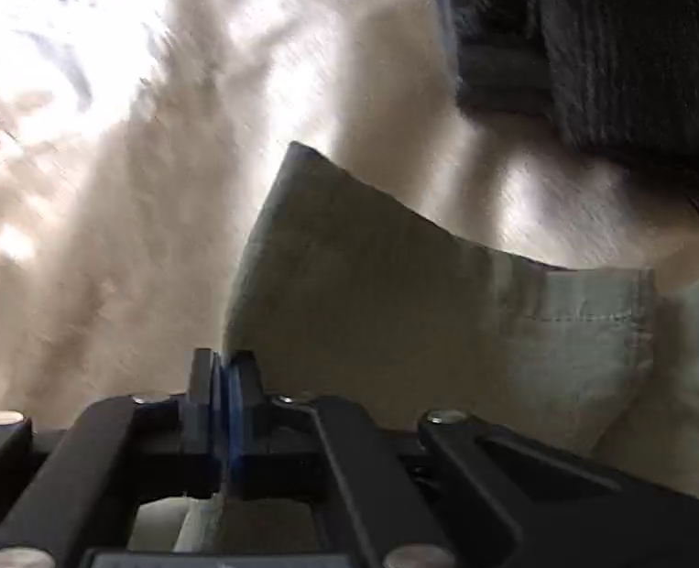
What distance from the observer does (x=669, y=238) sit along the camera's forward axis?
0.709ft

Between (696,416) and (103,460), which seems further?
(696,416)

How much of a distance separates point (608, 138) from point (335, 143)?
102 mm

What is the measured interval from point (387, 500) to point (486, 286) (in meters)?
0.10

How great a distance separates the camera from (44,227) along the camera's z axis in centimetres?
25.7

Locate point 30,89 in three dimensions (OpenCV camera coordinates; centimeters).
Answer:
(-15.1, -9.2, 29.1)

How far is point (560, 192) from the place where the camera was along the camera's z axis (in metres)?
0.24

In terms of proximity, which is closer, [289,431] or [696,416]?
[289,431]

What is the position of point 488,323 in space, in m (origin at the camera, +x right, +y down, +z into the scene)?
(0.035, 0.010, 0.168)

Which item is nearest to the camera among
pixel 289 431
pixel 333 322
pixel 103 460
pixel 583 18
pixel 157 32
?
pixel 103 460

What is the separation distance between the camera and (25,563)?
55 mm

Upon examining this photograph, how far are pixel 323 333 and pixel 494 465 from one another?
0.07 meters

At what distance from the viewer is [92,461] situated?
79mm

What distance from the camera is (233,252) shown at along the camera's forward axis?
0.24 meters

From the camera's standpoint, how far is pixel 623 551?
62mm

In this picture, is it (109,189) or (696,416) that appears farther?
(109,189)

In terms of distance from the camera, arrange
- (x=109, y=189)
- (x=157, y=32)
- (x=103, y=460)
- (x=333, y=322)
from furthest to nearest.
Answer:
(x=157, y=32)
(x=109, y=189)
(x=333, y=322)
(x=103, y=460)

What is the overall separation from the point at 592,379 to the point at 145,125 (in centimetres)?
20.2

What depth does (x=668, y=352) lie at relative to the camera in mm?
179

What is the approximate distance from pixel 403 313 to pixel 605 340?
0.175ft

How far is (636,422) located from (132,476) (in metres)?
0.14

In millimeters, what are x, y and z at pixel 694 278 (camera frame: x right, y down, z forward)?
(116, 1, 208)

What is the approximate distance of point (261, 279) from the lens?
5.79 inches
